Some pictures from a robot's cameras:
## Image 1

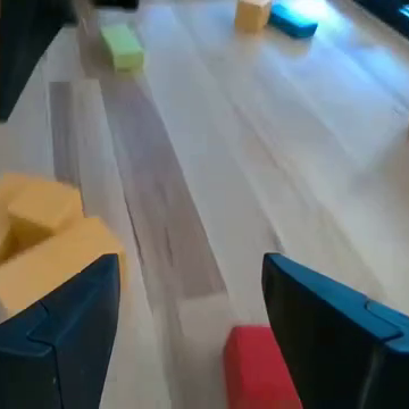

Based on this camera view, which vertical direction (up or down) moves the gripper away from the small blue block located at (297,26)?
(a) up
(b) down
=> b
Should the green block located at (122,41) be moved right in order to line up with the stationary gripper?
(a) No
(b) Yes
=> b
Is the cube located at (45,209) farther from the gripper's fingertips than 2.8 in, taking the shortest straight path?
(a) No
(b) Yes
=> b
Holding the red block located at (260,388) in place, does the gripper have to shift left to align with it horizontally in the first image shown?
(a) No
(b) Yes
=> a
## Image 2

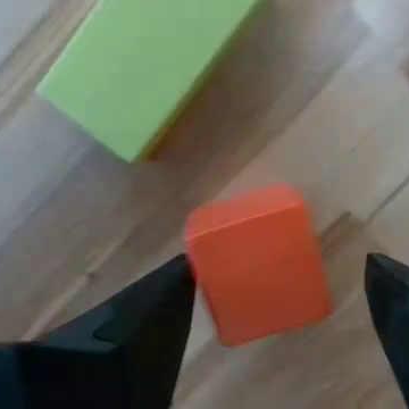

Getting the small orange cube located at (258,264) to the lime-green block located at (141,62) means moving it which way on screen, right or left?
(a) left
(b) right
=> a
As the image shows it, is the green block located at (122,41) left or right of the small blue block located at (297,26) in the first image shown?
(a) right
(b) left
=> b
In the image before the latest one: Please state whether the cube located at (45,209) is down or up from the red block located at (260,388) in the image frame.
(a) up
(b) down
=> a
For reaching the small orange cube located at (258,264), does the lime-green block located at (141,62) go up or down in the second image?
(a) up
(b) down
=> b
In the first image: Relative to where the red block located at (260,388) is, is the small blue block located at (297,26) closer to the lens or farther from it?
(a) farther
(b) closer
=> a
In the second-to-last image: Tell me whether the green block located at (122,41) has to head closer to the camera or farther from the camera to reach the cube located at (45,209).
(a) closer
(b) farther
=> a
